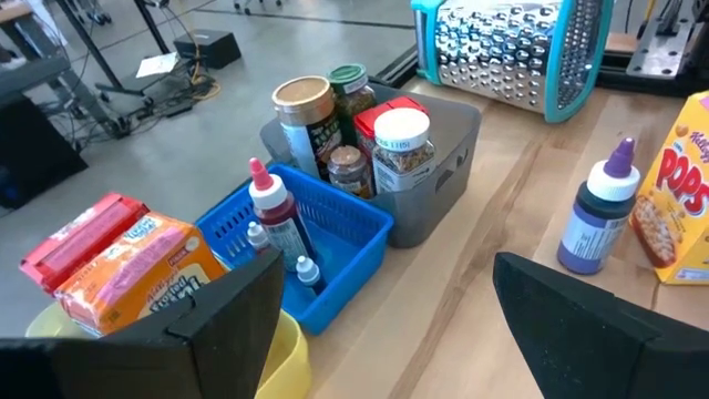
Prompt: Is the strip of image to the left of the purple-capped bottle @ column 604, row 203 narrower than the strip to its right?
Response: no

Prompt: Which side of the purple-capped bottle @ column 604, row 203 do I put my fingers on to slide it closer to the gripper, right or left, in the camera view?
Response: right

